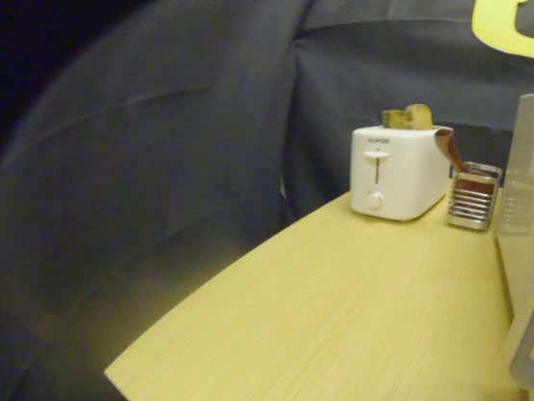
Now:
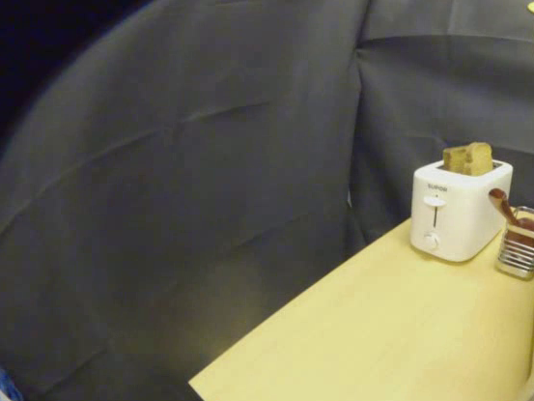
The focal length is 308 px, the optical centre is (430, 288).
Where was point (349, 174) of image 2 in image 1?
[282, 162]
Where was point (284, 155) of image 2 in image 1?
[218, 140]
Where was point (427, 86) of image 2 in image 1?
[362, 69]
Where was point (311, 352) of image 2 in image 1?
[243, 319]
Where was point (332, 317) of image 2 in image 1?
[267, 282]
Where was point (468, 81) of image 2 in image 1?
[403, 61]
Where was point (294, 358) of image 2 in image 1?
[223, 329]
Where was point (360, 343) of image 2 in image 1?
[301, 304]
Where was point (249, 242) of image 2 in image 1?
[181, 233]
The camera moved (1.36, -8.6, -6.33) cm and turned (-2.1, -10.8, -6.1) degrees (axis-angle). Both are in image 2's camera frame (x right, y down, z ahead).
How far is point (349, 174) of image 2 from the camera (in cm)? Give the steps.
Match in image 1: (282, 162)
Lens distortion: too large to triangulate
Estimated depth ≈ 87.9 cm
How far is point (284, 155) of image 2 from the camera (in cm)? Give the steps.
Match in image 1: (218, 140)
Lens distortion: too large to triangulate
Estimated depth ≈ 65.9 cm
